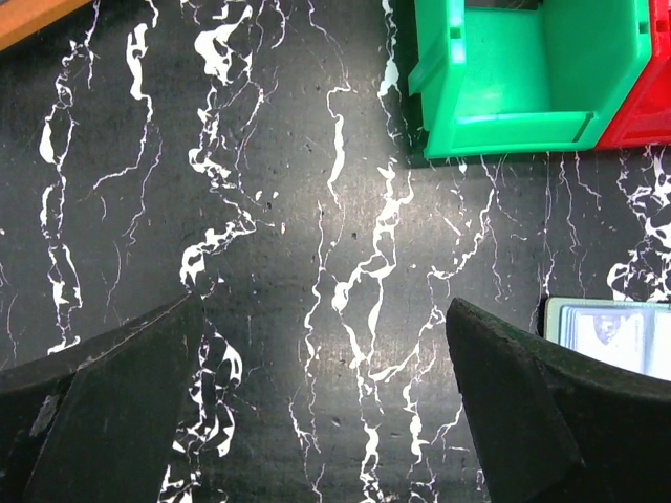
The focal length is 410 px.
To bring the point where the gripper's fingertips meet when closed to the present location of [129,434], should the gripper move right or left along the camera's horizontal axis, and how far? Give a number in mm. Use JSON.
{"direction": "left", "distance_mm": 45}

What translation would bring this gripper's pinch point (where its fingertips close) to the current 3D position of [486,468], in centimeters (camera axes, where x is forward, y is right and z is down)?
(-3.8, 4.5, 4.0)

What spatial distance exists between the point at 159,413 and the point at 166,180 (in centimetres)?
20.7

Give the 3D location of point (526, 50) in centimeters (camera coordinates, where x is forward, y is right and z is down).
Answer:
(30.5, 14.9, -15.3)

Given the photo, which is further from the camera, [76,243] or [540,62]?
[540,62]

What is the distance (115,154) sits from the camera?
28.1cm

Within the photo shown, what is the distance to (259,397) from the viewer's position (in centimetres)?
29.0

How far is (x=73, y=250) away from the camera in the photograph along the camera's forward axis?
278 millimetres

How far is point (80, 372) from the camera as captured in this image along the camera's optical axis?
7.9cm

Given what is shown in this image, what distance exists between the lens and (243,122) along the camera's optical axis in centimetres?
28.8

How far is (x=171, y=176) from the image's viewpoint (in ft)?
0.932

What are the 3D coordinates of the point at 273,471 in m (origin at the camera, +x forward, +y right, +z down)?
(0.291, -0.039, 0.154)

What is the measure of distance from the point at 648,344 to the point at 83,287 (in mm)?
412

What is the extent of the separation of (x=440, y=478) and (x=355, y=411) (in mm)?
83

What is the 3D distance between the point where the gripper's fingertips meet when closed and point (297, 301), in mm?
145

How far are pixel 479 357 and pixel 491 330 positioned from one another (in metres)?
0.012

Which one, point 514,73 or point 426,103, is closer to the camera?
point 426,103

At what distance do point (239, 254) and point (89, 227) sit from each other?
0.339 feet

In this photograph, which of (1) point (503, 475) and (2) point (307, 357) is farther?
(2) point (307, 357)

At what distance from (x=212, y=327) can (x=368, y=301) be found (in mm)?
112

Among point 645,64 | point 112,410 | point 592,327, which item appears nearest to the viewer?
point 112,410

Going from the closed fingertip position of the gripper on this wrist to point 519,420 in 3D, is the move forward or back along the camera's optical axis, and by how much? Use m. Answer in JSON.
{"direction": "back", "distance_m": 0.057}

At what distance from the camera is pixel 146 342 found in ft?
0.341

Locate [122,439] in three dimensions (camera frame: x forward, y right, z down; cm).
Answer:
(9.3, -4.7, 4.2)

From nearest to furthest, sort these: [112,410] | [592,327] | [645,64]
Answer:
[112,410] → [645,64] → [592,327]

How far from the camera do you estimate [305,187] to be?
0.960ft

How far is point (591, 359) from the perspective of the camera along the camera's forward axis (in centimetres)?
8.9
